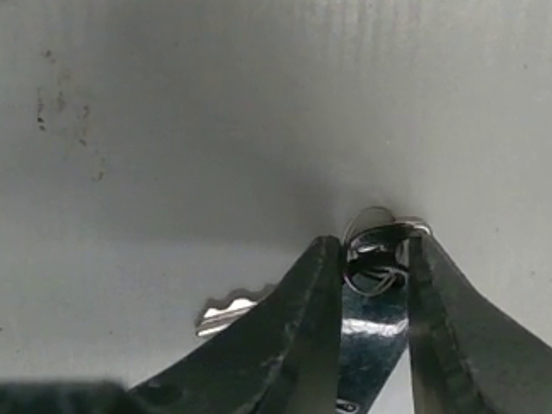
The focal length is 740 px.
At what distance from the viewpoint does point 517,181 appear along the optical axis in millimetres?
155

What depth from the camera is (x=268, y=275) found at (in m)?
0.156

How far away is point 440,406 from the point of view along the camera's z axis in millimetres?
80

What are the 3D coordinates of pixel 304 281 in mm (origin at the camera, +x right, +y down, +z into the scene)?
(5, 11, 115)

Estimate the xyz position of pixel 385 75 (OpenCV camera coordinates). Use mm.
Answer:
(22, -26, 143)

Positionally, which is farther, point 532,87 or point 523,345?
point 532,87

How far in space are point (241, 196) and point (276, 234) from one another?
1.1 cm

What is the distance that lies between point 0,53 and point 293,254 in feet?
0.219

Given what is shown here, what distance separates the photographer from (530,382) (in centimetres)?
7.4

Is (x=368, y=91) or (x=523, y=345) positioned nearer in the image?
(x=523, y=345)

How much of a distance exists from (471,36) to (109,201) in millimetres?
77

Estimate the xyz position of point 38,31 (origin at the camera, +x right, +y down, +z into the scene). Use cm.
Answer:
(-4.1, -3.1, 13.3)

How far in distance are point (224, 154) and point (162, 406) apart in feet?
0.259

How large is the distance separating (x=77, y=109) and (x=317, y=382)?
71 mm

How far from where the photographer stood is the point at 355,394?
0.536ft

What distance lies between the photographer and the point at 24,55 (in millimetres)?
134

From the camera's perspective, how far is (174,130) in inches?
5.61

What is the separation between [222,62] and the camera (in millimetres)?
138

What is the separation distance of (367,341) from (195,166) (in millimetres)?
51

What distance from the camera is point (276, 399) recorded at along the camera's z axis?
0.241ft

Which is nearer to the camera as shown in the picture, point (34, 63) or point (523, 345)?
point (523, 345)
